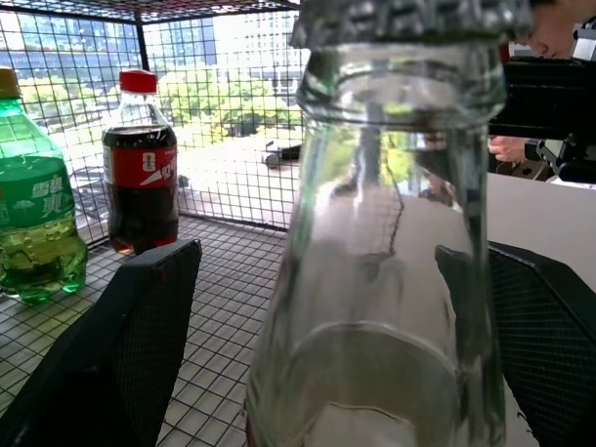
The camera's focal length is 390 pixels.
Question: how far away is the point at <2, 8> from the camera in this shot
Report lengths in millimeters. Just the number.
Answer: 287

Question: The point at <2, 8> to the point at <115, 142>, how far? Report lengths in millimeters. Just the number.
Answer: 123

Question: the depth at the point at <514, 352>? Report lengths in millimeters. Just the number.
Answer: 75

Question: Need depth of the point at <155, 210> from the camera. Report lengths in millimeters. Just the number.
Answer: 331

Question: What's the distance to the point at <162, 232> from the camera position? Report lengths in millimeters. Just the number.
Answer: 344

